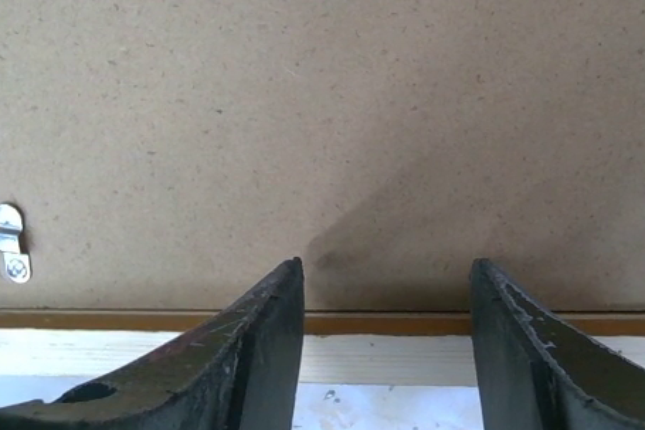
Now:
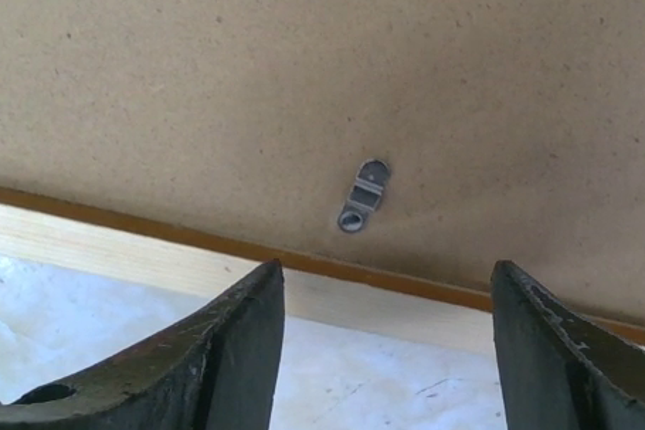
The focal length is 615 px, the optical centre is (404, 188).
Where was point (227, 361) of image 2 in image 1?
on the gripper
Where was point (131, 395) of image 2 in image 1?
on the gripper
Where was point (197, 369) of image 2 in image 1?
on the gripper
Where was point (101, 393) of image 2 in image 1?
on the gripper
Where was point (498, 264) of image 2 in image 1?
on the gripper
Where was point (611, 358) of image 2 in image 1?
on the gripper
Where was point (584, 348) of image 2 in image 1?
on the gripper
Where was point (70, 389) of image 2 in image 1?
on the gripper
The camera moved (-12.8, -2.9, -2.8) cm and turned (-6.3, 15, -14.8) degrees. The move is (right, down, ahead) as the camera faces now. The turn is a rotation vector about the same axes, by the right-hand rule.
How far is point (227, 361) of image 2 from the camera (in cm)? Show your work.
Same point in image 1: it moves with the camera, so can't triangulate
Depth ≈ 9.5 cm
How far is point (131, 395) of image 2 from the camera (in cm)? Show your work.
Same point in image 1: it moves with the camera, so can't triangulate
Depth ≈ 7.0 cm
